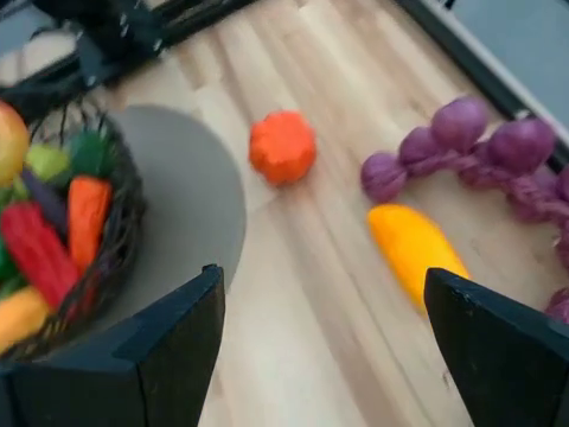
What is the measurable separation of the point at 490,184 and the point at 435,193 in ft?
0.199

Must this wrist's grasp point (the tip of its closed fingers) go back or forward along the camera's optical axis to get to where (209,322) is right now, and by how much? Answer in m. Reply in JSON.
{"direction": "back", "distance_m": 0.021}

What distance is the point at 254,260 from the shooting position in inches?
16.24

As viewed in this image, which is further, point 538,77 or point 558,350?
point 538,77

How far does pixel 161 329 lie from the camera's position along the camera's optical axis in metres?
0.068

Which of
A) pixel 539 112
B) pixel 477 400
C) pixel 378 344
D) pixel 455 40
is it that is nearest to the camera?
pixel 477 400

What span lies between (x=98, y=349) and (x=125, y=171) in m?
0.359

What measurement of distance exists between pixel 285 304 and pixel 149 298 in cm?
15.2

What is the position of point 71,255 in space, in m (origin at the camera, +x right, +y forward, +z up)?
(-0.207, 0.375, -0.041)

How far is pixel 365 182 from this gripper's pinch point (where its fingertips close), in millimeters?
278

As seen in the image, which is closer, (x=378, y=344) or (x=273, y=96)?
(x=378, y=344)

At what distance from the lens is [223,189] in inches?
17.96

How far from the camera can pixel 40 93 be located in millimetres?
546

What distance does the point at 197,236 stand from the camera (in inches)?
17.30

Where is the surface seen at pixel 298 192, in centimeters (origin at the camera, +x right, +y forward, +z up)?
(1.6, 43.2, 2.3)

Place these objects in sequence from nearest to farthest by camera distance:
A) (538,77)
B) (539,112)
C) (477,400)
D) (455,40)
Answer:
(477,400)
(539,112)
(455,40)
(538,77)

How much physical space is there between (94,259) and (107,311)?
115 mm

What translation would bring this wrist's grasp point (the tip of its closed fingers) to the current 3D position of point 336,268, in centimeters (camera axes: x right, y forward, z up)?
(4.0, 27.9, -3.7)

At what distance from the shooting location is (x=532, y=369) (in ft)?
0.213

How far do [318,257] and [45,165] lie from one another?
0.314 m

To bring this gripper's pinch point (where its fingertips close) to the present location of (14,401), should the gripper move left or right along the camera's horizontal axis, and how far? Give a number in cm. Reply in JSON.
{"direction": "left", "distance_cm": 3.8}

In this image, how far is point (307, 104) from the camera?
1.562ft

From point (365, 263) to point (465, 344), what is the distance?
30.2cm

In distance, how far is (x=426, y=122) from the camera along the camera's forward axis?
428 millimetres

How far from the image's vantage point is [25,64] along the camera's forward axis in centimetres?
64.0

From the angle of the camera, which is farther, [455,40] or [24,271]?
[455,40]

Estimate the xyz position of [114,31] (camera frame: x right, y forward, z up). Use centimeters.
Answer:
(-23.4, 53.0, 25.0)
